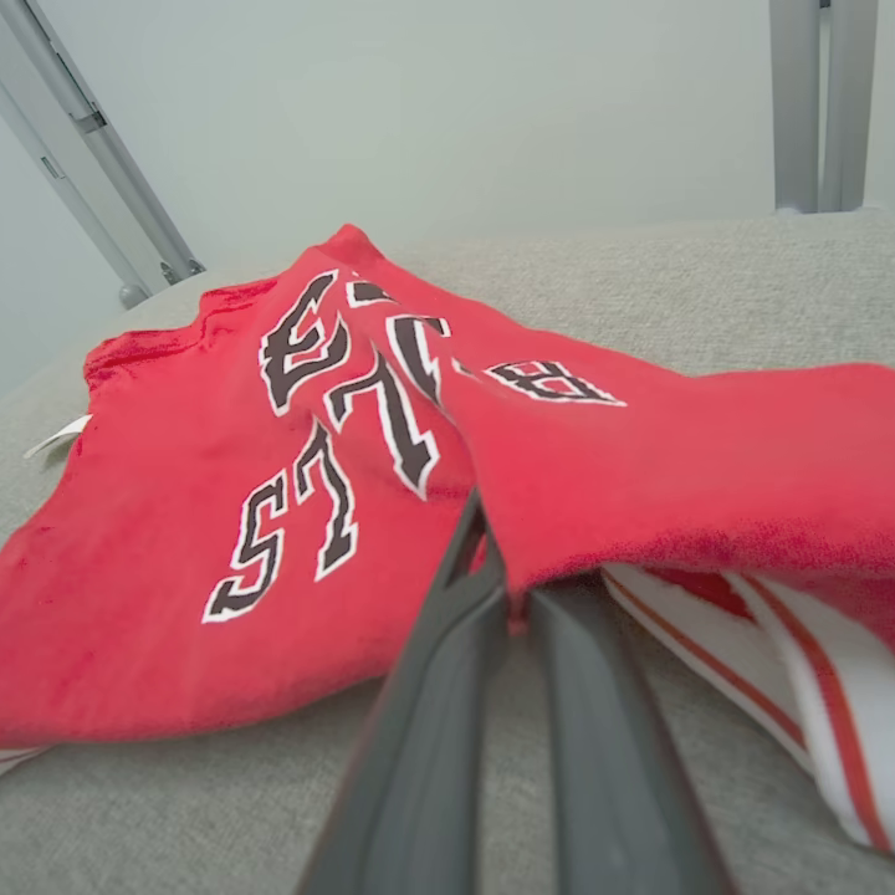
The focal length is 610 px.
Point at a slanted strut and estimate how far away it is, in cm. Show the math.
Location: (61, 136)
Edge pixels: (33, 158), (100, 111)
Apparent size = √((100 − 33)² + (158 − 111)²) = 82 px
True size ≈ 12.8 cm
Distance from the camera = focal length × true size / apparent size = 610 × 12.8 / 82 = 95.2 cm
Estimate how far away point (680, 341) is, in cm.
23.2
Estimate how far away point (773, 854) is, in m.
0.111
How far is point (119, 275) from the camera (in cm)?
104.6
